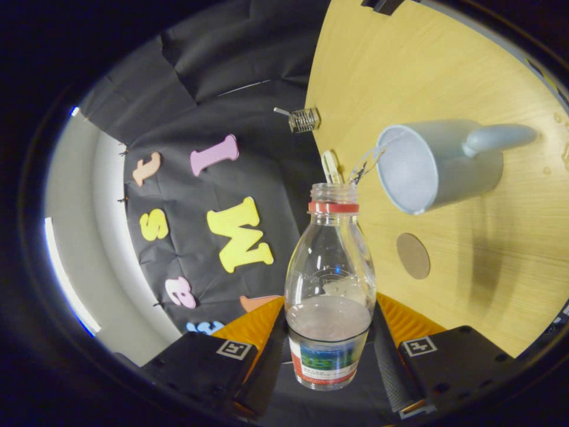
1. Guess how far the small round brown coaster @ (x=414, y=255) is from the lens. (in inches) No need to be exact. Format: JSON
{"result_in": 12}
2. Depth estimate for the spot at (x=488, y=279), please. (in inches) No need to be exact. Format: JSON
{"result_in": 4}
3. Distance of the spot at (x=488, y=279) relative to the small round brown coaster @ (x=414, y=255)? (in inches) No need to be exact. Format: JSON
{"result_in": 7}
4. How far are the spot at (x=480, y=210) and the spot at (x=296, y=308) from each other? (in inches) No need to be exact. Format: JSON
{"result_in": 8}
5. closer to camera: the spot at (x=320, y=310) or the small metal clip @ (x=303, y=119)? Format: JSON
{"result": "spot at (x=320, y=310)"}
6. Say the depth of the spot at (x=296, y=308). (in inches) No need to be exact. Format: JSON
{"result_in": 4}
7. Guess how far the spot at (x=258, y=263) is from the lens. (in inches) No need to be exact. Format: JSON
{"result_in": 36}
